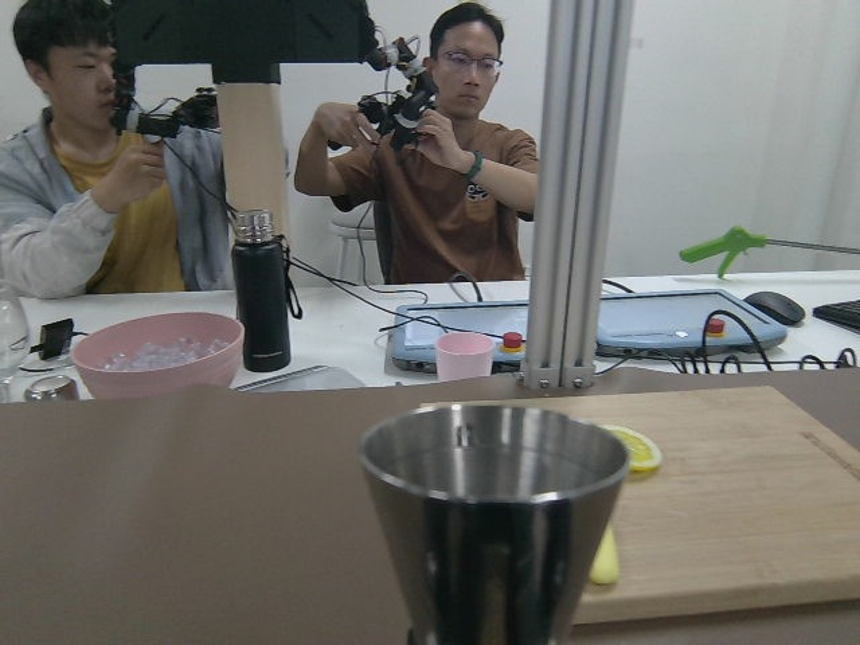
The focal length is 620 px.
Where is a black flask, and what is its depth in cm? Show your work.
Position in the image: (258, 251)
Endpoints: (237, 293), (285, 288)
Size in the image = √((285 - 237)² + (293 - 288)²) = 48 px
Physical size ≈ 6.5 cm
Depth = focal length · physical size / size in the image = 620 · 6.5 / 48 = 84.0 cm
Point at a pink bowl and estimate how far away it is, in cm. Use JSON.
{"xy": [163, 329], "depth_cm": 84.6}
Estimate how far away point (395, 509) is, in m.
0.182
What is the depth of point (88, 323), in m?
1.092
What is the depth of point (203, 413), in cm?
57.8
